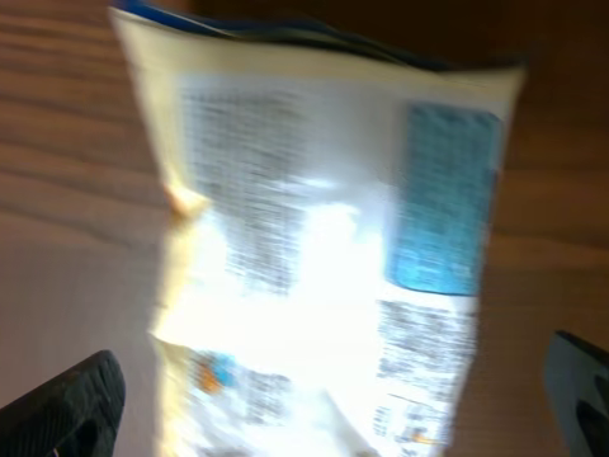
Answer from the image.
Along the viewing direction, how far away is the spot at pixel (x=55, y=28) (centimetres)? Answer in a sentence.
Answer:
The spot at pixel (x=55, y=28) is at a depth of 16.4 cm.
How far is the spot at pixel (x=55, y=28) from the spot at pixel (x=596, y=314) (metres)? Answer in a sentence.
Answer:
A string stretched from the spot at pixel (x=55, y=28) to the spot at pixel (x=596, y=314) would measure 0.264 m.
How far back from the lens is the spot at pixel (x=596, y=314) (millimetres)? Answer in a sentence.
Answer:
The range from the camera to the spot at pixel (x=596, y=314) is 186 mm.
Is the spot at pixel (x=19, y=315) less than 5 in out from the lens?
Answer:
no
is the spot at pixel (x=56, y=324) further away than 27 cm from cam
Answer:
no
